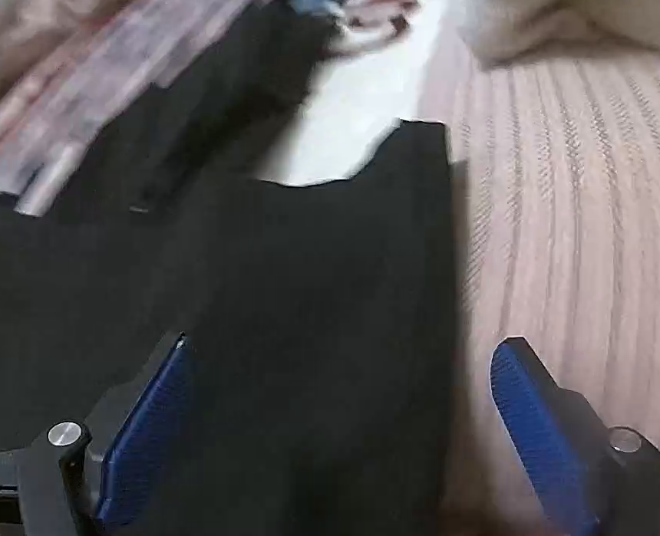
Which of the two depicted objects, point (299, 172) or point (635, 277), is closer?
point (635, 277)

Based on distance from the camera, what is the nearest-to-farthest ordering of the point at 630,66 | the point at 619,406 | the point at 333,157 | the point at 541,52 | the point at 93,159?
the point at 619,406, the point at 630,66, the point at 541,52, the point at 333,157, the point at 93,159

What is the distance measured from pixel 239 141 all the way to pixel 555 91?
0.251 metres

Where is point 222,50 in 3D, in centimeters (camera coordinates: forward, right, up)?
(45.2, -11.5, 22.8)

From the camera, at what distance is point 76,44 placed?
73.5cm

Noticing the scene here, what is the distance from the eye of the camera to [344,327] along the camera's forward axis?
0.183 meters

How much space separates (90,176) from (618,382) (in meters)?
0.433

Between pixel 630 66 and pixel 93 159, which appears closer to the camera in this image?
pixel 630 66

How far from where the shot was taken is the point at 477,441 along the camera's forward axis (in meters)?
0.146

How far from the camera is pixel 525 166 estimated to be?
0.591ft

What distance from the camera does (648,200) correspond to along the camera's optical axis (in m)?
0.141

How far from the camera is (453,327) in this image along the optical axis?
6.30 inches

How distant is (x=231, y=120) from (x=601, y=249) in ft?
1.048

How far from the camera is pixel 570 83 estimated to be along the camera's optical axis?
193mm

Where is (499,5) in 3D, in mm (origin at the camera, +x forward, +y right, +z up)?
(199, 86, 130)

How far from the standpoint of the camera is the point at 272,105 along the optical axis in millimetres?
378

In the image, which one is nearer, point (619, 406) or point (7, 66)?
point (619, 406)

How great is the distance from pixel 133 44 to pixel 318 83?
0.409m

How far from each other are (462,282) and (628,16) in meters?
0.163

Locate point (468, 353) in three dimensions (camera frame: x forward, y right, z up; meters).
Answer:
(0.154, 0.047, -0.030)

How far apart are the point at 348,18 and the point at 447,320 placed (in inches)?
16.47

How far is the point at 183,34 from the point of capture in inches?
23.10

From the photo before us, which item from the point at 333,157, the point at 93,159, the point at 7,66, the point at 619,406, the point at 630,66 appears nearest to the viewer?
the point at 619,406
